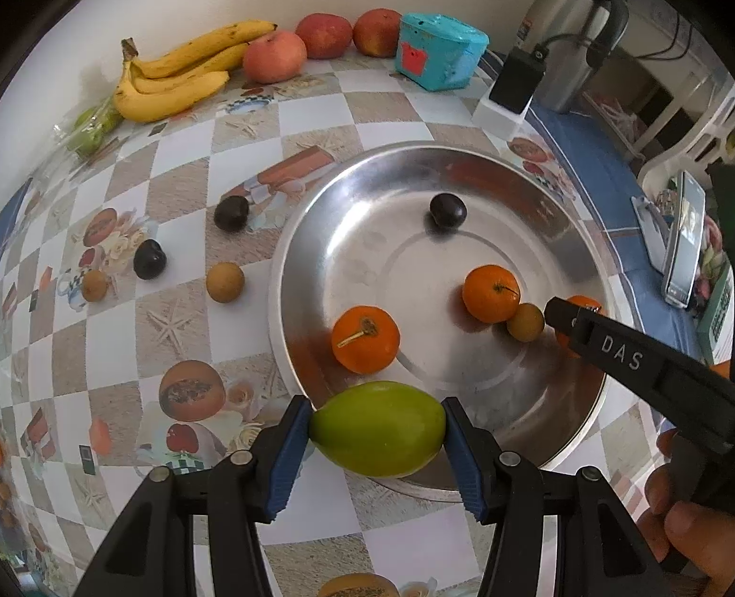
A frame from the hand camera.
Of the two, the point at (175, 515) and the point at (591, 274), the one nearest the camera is the point at (175, 515).
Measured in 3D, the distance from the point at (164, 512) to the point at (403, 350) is 15.2 centimeters.
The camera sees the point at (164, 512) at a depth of 4.2 centimeters.
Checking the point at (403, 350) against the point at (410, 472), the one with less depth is the point at (410, 472).
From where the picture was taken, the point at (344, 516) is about 13.9 centimeters away.
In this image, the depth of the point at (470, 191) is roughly 21.1 centimeters.
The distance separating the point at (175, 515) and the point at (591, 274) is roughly 26.8 centimeters.
